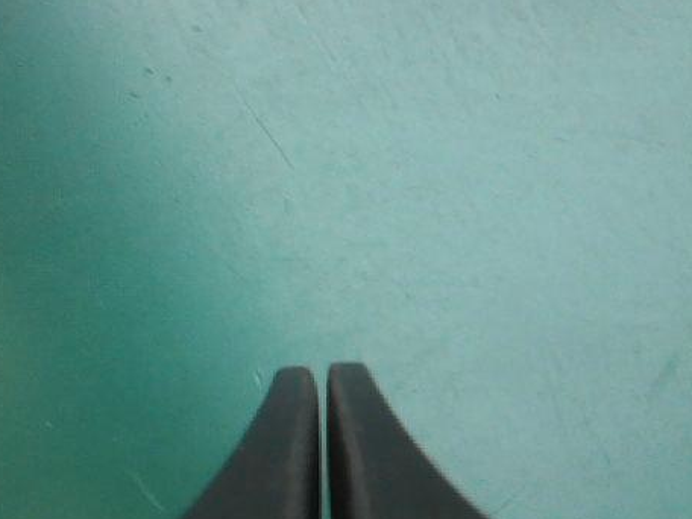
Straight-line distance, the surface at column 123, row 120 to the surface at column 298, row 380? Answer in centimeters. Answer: 23.6cm
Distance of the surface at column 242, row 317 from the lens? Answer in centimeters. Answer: 28.5cm
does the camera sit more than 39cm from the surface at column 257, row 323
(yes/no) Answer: no
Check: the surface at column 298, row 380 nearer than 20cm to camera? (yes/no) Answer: yes
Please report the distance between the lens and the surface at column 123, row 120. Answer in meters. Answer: 0.316m
